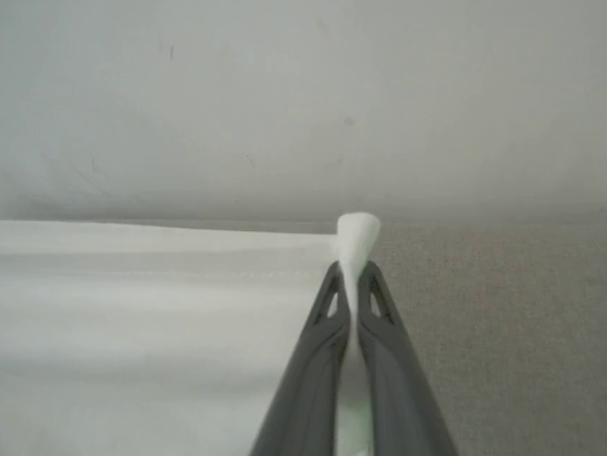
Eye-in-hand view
**Question:** Checking: how far is the spot at x=553, y=64 from my camera right now? No need to be exact.
**Answer:** Approx. 24 cm

**Question:** please estimate depth for the spot at x=117, y=19
No need to be exact.
**Answer:** Approx. 31 cm

**Question:** What is the distance between the camera and the spot at x=143, y=126? No need to be exact.
**Answer:** Approx. 41 cm

**Question:** What's the depth of the spot at x=605, y=114 in this frame? No need to be exact.
**Answer:** Approx. 26 cm

